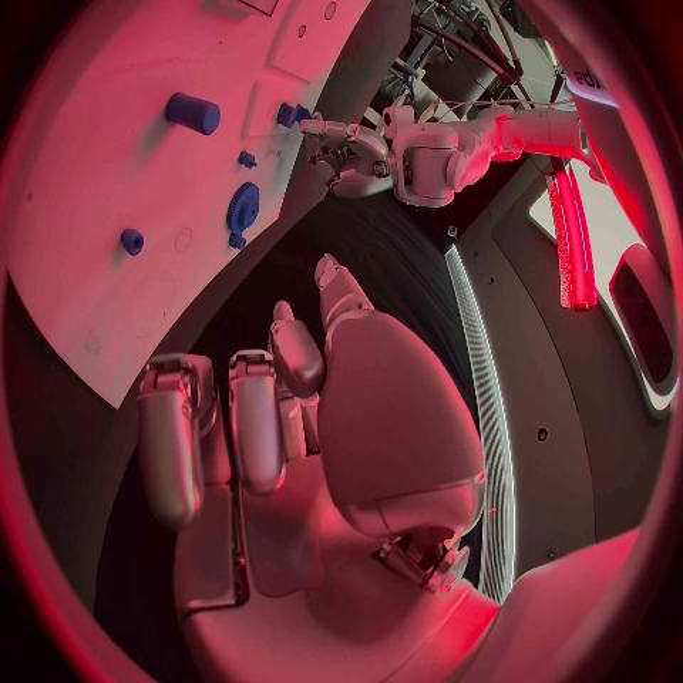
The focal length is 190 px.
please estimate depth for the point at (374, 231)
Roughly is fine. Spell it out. one hundred forty-four centimetres
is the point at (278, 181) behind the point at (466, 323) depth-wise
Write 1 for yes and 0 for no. 0
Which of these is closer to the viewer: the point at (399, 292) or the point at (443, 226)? the point at (399, 292)
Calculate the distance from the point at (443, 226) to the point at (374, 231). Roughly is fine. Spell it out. one hundred fifty-eight centimetres
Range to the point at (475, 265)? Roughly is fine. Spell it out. one hundred ninety centimetres
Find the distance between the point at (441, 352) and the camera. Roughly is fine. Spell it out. one hundred thirty-one centimetres
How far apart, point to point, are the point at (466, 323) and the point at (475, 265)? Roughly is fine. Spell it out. sixty-five centimetres
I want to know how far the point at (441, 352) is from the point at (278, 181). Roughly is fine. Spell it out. one hundred thirty-nine centimetres
